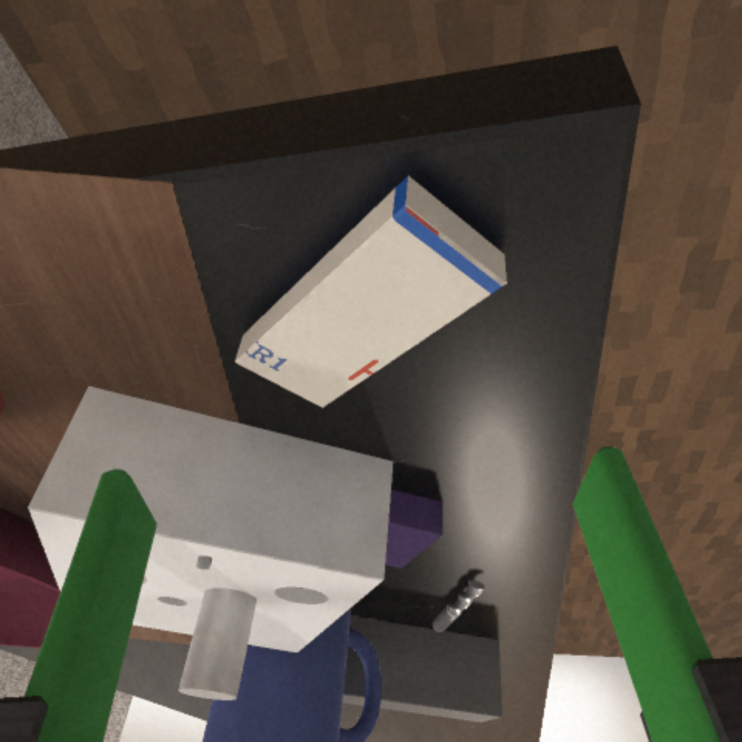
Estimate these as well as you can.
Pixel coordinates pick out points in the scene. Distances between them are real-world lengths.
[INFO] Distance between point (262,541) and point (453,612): 20 centimetres
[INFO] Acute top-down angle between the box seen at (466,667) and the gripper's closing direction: 15 degrees
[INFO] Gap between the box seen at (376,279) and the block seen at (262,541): 4 centimetres
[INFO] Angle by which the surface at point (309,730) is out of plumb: 0 degrees
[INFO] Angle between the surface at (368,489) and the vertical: 0 degrees
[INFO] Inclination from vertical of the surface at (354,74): 90 degrees
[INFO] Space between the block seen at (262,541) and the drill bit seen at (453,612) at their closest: 8 centimetres
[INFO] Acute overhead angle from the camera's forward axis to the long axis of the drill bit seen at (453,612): 4 degrees
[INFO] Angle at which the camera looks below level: 38 degrees
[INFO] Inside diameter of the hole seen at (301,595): 2 centimetres
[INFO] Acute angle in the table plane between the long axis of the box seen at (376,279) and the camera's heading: 35 degrees
